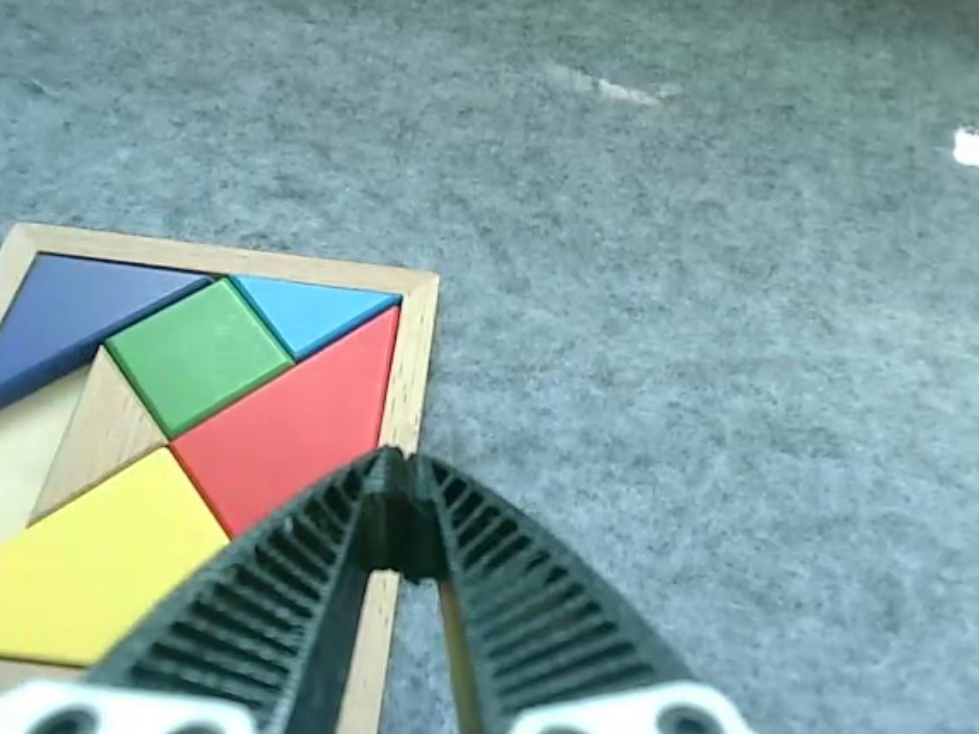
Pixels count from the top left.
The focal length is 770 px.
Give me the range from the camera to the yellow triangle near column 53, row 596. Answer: Roughly 16.0 cm.
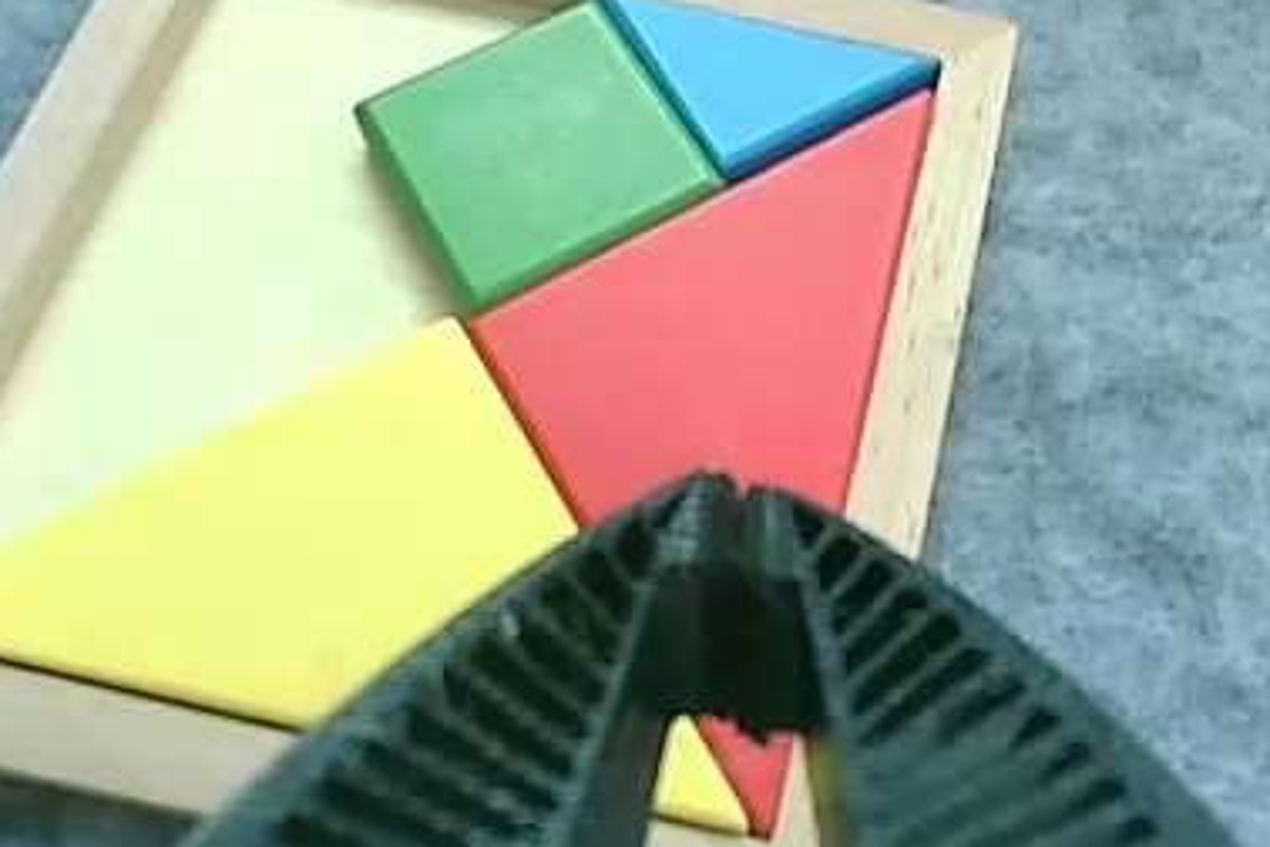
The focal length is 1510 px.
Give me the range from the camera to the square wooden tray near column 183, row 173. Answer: Roughly 19.5 cm.
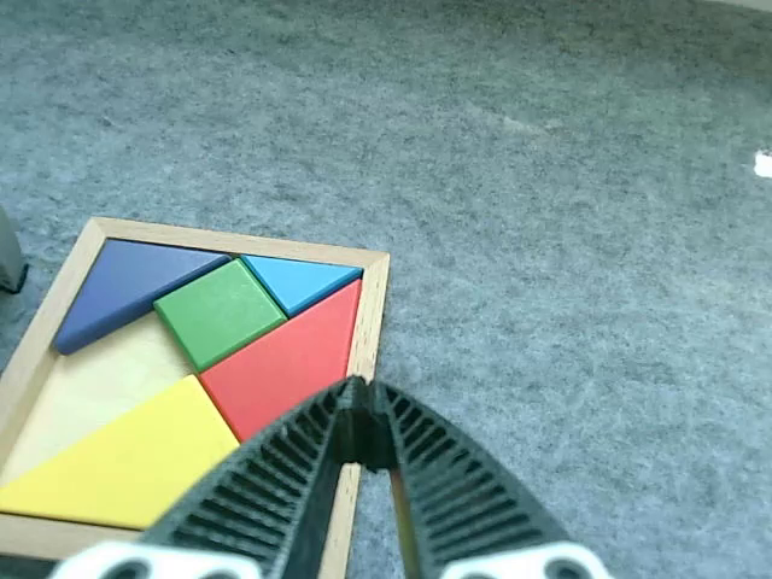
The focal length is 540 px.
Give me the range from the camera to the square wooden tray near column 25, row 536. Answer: Roughly 15.1 cm.
